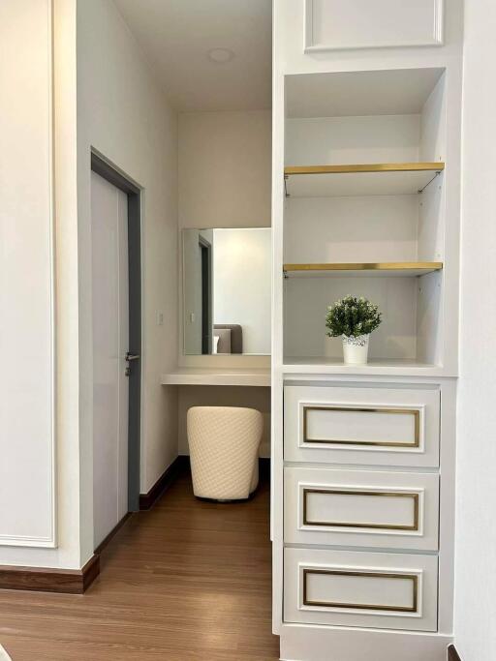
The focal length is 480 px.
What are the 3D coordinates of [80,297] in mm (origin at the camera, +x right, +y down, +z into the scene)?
(-749, -148, 2156)

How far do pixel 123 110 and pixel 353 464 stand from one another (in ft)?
7.33

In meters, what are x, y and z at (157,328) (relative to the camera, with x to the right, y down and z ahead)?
(-0.63, -0.01, 3.36)

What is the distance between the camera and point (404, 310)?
2.04 m

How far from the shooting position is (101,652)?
1777 mm

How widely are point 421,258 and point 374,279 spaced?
21cm

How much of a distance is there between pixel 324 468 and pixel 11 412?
54.9 inches

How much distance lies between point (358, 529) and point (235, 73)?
2908 mm

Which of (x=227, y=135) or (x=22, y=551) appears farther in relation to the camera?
(x=227, y=135)

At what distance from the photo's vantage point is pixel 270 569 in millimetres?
2373

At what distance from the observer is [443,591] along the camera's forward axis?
1.68 meters

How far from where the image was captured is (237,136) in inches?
152

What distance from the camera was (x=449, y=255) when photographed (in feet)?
5.43

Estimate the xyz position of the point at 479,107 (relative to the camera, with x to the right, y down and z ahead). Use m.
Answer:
(0.72, -0.70, 1.50)

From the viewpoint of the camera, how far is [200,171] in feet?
12.8

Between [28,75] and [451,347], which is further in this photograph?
[28,75]

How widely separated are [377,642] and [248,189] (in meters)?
3.15

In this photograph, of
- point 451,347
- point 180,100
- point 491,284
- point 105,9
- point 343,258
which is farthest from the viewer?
point 180,100

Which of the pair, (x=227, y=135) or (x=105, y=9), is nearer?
(x=105, y=9)

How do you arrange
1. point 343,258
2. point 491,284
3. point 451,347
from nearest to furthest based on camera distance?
point 491,284 < point 451,347 < point 343,258

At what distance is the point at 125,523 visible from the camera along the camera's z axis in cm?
292

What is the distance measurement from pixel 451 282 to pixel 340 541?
1.00m

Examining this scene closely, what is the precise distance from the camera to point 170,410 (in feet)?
12.4
